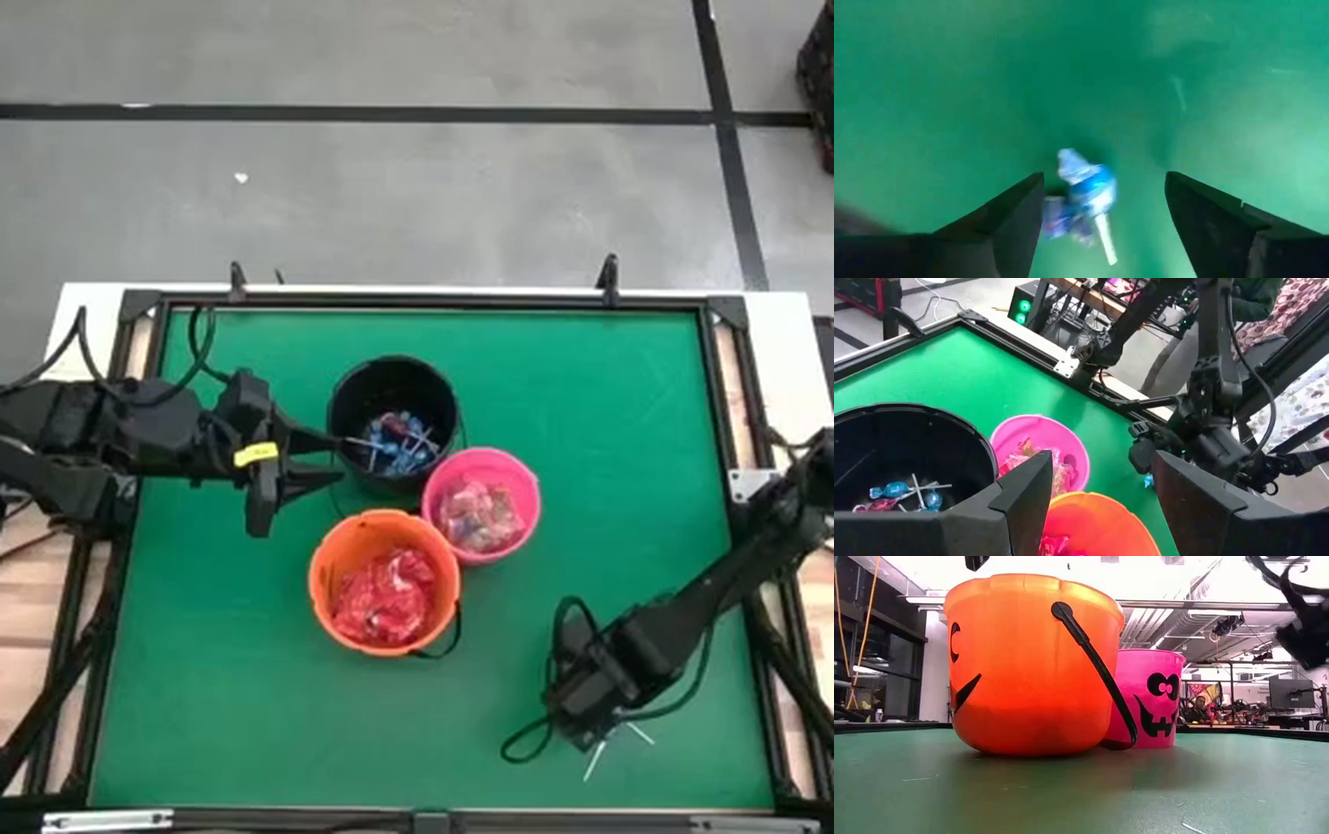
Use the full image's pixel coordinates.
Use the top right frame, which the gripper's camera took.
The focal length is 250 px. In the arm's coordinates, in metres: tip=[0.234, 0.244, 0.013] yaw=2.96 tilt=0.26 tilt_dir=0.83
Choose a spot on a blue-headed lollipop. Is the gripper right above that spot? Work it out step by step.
Blue-headed lollipop: pixel (1085, 196)
Where the gripper would land: (1111, 163)
Offset right in the image ≈ -0.011 m
Offset up in the image ≈ -0.010 m
Image right, in the arm's axes = (cos(yaw), sin(yaw)) = (cos(2.96), sin(2.96)) = (-0.984, 0.181)
Image up, in the arm's axes = (-sin(yaw), cos(yaw)) = (-0.181, -0.984)
Move = offset right × image right + offset up × image up = -0.011 × (-0.984, 0.181) + (-0.010) × (-0.181, -0.984) = (0.013, 0.008) m
Target = tip + move = (0.234, 0.244) + (0.013, 0.008) = (0.247, 0.252) m
Distance to move = √(0.013² + 0.008²) = 0.015 m
Lined up (within 0.02 m)? 0.015 < 0.02, so yes
